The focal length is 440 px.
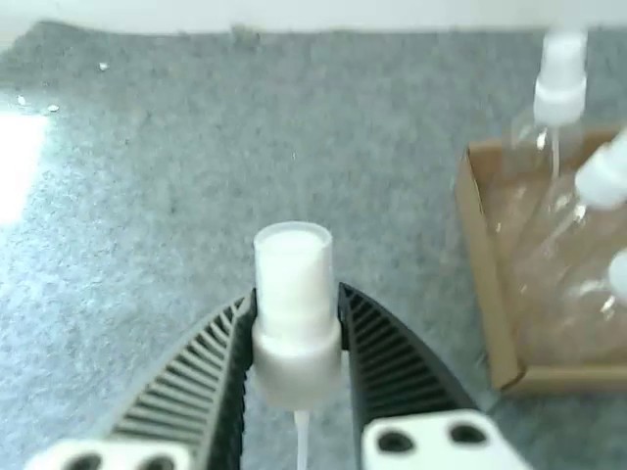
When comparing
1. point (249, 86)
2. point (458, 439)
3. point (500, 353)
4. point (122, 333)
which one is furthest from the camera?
point (249, 86)

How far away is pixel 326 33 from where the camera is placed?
1.449 ft

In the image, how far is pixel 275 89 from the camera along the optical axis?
1.357 feet

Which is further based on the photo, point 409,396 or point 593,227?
point 593,227

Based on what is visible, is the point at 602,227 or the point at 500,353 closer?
the point at 500,353

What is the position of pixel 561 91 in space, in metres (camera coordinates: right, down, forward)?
(0.118, -0.069, 0.210)

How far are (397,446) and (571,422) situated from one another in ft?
0.782

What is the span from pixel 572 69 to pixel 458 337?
0.166 metres

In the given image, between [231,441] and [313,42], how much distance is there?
419mm

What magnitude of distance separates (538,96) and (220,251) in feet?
0.752

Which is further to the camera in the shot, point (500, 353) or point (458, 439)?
point (500, 353)

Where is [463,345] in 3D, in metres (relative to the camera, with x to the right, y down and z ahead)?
(0.097, 0.069, 0.283)

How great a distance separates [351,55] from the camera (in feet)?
1.390

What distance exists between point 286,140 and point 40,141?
0.233m

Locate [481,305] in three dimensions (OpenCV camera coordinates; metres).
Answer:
(0.105, 0.042, 0.275)

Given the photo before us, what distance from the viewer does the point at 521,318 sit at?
0.286 metres

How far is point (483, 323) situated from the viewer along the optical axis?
0.272m

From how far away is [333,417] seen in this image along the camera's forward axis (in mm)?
270

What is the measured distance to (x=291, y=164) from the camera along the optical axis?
369mm

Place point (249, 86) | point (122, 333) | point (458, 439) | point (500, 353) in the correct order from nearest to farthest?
point (458, 439) → point (500, 353) → point (122, 333) → point (249, 86)

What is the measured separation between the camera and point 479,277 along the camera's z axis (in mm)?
275

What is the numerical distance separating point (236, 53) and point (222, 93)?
54 mm

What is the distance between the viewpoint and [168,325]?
31.0 centimetres
